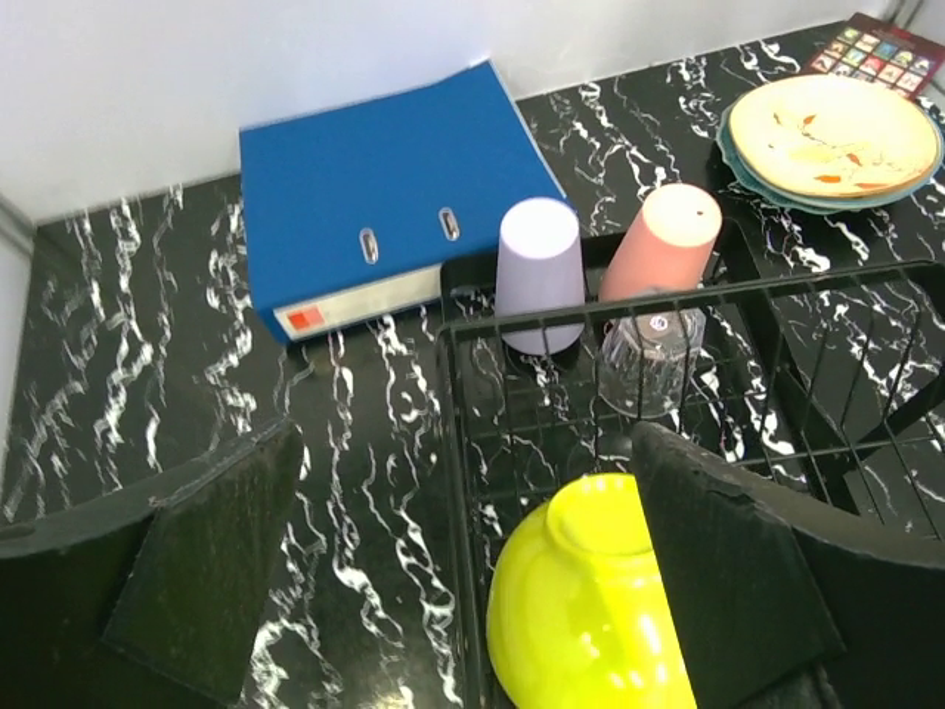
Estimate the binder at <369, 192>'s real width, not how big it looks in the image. About 30.9 cm.
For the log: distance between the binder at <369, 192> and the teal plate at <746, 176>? About 40.6 cm.
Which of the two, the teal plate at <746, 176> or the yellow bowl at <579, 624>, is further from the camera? The teal plate.
